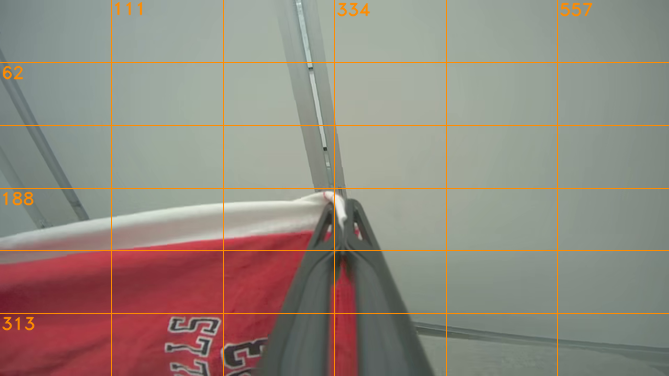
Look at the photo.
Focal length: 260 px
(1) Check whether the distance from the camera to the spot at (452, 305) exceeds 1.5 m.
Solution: No
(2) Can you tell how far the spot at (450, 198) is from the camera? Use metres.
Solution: 0.551
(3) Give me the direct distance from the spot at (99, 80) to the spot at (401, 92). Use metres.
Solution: 0.800
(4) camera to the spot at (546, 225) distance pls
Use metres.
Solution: 0.512
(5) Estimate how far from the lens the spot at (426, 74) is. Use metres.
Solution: 0.463
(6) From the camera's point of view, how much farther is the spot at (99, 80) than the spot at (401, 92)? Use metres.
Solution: 0.189
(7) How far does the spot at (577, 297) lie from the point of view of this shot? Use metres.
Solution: 0.553
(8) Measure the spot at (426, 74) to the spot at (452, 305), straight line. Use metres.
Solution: 0.573
